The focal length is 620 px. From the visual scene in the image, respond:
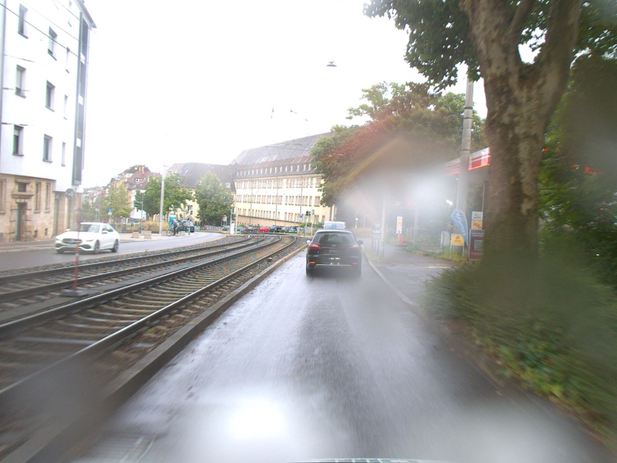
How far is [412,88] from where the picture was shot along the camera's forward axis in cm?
1682

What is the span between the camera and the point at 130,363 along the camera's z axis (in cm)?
704

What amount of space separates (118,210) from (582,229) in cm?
7123

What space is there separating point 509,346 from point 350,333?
3196 millimetres

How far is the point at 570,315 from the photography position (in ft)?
20.0

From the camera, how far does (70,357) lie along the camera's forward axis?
264 inches

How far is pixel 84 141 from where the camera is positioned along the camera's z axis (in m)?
50.5

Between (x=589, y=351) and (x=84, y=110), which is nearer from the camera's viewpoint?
(x=589, y=351)

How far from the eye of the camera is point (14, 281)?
1506 centimetres

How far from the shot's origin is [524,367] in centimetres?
600

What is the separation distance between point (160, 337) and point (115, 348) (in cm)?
103

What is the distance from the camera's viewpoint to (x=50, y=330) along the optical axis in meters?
8.92

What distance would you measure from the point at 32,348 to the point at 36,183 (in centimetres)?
3229

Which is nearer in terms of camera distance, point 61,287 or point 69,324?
point 69,324

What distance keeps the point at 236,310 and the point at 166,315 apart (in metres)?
1.42

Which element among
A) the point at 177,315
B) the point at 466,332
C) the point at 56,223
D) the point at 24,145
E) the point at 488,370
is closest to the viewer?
the point at 488,370

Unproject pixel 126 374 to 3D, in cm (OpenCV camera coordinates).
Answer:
(-171, 128, 596)

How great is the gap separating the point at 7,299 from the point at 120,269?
9.17 m

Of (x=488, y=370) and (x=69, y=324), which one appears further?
(x=69, y=324)

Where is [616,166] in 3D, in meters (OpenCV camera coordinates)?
(6.25, -1.26, 12.38)

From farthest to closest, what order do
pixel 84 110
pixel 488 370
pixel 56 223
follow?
pixel 84 110 → pixel 56 223 → pixel 488 370

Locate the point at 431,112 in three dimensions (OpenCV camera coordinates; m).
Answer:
(12.01, -11.11, 60.18)

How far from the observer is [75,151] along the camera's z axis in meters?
46.7
